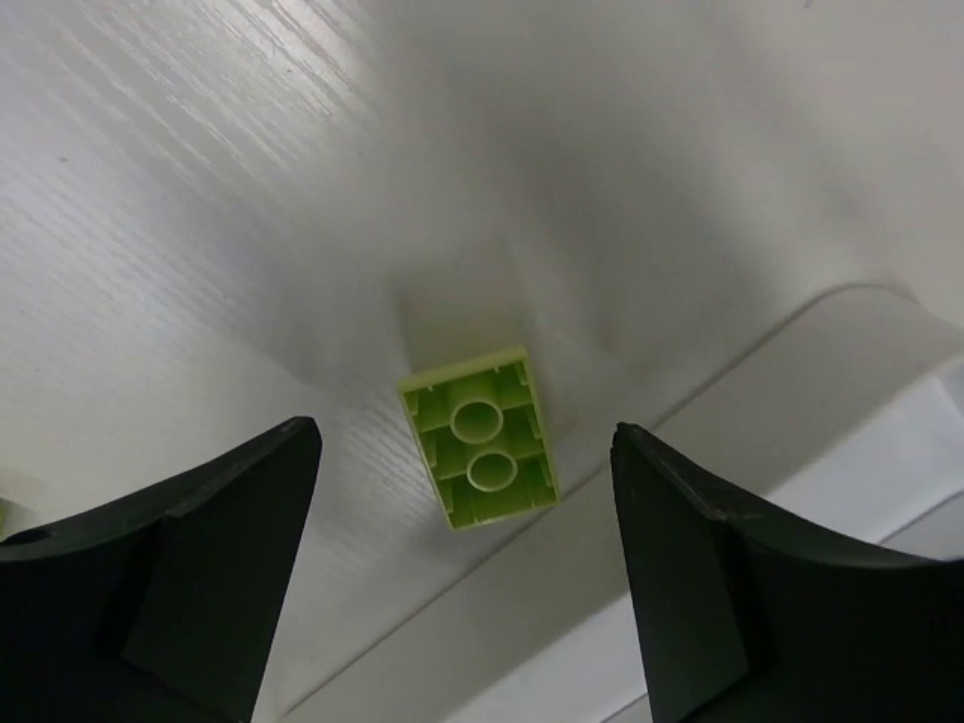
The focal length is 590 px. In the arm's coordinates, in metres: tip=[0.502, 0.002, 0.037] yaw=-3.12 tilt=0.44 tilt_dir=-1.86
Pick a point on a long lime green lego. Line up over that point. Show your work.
Long lime green lego: pixel (473, 413)
Spot straight below the gripper: (457, 433)
Offset right in the image ≈ 0.004 m
Offset up in the image ≈ 0.005 m
Image right, in the arm's axes = (cos(yaw), sin(yaw)) = (cos(-3.12), sin(-3.12)) = (-1.000, -0.022)
Image up, in the arm's axes = (-sin(yaw), cos(yaw)) = (0.022, -1.000)
Move = offset right * image right + offset up * image up = 0.004 * (-1.000, -0.022) + 0.005 * (0.022, -1.000) = (-0.004, -0.005) m
New position = tip + move = (0.502, 0.002) + (-0.004, -0.005) = (0.498, -0.003) m
Length of the move = sqrt((-0.004)^2 + (-0.005)^2) = 0.006 m
Lined up to begin with (within 0.02 m)? 0.006 < 0.02, so yes
